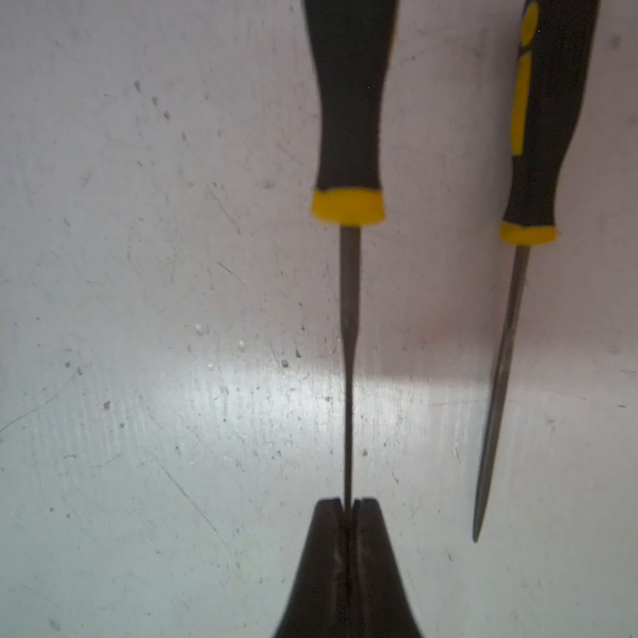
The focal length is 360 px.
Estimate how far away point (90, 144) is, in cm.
11.9
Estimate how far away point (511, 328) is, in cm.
12.2
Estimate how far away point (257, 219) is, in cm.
12.1
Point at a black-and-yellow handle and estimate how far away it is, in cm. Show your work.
Position in the image: (559, 17)
Edge pixels: (512, 112), (576, 122)
Apparent size = √((576 − 512)² + (122 − 112)²) = 65 px
True size ≈ 1.6 cm
Depth = focal length × true size ÷ apparent size = 360 × 1.6 ÷ 65 = 8.9 cm
